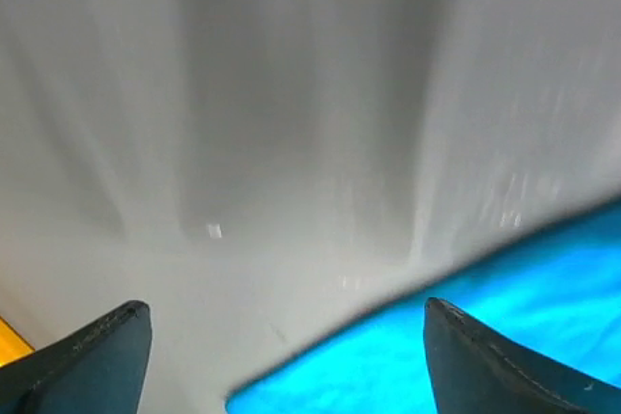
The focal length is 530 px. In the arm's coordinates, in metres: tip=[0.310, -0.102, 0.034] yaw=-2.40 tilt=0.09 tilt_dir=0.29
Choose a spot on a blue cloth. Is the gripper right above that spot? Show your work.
Blue cloth: pixel (604, 291)
Where the gripper would land: (290, 254)
Error right in the picture ≈ 0.091 m
Error up in the picture ≈ 0.001 m
Picture right, in the arm's axes = (cos(yaw), sin(yaw)) = (cos(-2.40), sin(-2.40)) = (-0.737, -0.675)
Picture up, in the arm's axes = (-sin(yaw), cos(yaw)) = (0.675, -0.737)
Move = error right * picture right + error up * picture up = 0.091 * (-0.737, -0.675) + 0.001 * (0.675, -0.737) = (-0.066, -0.062) m
New position = tip + move = (0.310, -0.102) + (-0.066, -0.062) = (0.244, -0.164) m
Length of the move = sqrt((-0.066)^2 + (-0.062)^2) = 0.091 m
Lined up (within 0.02 m)? 0.091 >= 0.02, so no
